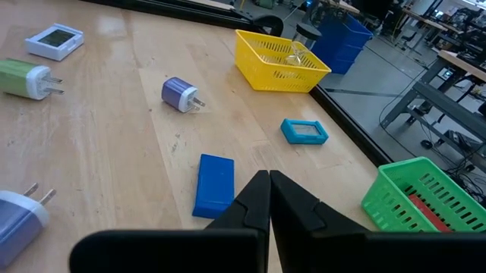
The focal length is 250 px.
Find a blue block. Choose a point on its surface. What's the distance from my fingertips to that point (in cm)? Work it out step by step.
Where the fingertips would meet: at (268, 179), depth ~ 10.9 cm
Blue block: at (215, 194), depth ~ 21.8 cm
Ahead = object depth - fingertip depth = 21.8 - 10.9 = 10.9 cm
Right of the fingertips ~ -3.7 cm
Down from the fingertips ~ 3.2 cm
Straight-line distance = sqrt(ahead**2 + right**2 + down**2) = sqrt(10.9**2 + (-3.7)**2 + 3.2**2) = 11.9 cm
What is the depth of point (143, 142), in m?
0.253
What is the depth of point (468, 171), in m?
2.102
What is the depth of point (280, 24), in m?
0.635
